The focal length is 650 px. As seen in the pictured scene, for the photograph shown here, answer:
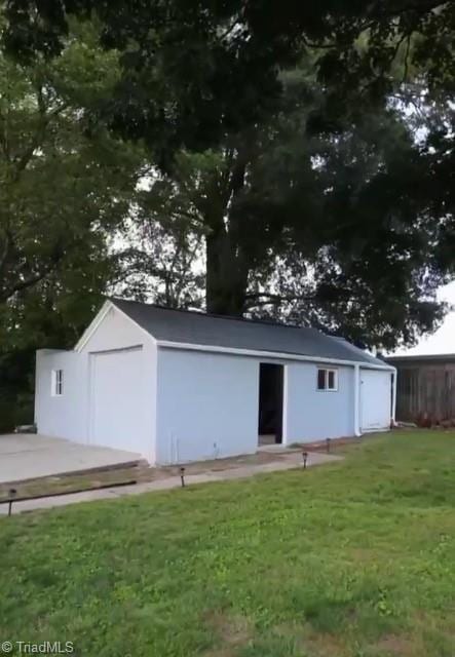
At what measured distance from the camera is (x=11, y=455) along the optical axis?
12.4m

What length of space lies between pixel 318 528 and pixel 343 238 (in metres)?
4.23

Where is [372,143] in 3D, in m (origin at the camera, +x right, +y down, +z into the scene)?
(3.39, -4.34, 15.23)

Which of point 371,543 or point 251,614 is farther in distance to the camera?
point 371,543

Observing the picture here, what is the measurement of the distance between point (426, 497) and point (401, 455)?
4132 mm

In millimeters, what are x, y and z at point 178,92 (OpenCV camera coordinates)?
(-414, -1977, 5461)

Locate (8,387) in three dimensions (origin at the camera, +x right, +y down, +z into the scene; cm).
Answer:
(-668, 180, 1989)

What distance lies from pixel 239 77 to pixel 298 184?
396 inches

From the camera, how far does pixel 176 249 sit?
2000cm

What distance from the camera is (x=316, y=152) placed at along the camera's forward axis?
1575 cm

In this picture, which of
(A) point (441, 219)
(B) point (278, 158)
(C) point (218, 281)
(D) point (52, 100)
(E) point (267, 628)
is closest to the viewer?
(E) point (267, 628)

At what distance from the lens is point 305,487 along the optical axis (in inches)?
323

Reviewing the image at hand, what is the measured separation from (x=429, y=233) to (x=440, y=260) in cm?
52

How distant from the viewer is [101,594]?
13.8 feet

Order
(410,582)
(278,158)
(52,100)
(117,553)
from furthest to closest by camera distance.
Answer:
(278,158) → (52,100) → (117,553) → (410,582)

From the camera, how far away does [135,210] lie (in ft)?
54.2

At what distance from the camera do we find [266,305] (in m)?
21.8

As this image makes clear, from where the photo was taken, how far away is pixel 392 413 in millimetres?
18797

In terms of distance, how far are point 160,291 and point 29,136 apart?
8.11 meters

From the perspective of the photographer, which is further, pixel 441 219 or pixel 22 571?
pixel 441 219

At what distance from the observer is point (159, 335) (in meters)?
12.2

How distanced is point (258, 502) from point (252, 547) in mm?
1981
